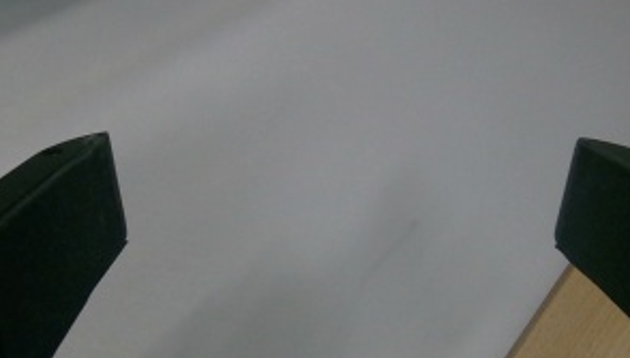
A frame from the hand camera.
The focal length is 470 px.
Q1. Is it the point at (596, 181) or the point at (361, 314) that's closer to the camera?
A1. The point at (596, 181)

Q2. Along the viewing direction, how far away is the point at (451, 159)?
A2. 174 mm

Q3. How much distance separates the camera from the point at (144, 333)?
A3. 130 mm

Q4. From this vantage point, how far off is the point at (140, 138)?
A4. 165 mm

